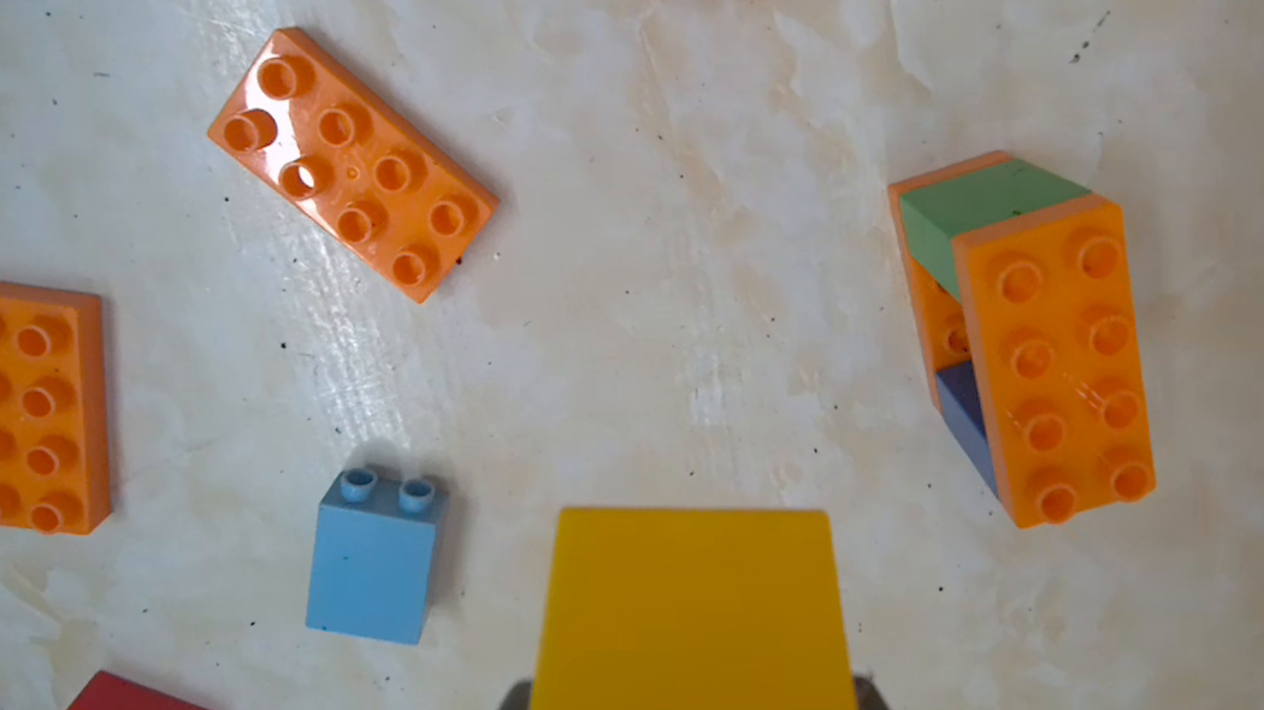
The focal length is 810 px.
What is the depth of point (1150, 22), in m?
0.210
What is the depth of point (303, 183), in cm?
19.9
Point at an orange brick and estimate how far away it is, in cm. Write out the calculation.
Position in the image: (29, 337)
Edge pixels: (22, 285), (35, 528)
Size in the image = sqrt((35 - 22)**2 + (528 - 285)**2) = 243 px
Real size ~ 6.3 cm
Depth = focal length * real size / size in the image = 810 * 6.3 / 243 = 21.0 cm
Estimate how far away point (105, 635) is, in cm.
24.6
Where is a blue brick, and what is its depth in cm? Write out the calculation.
Position in the image: (374, 522)
Edge pixels: (358, 634), (386, 480)
Size in the image = sqrt((386 - 358)**2 + (634 - 480)**2) = 157 px
Real size ~ 4.2 cm
Depth = focal length * real size / size in the image = 810 * 4.2 / 157 = 21.7 cm
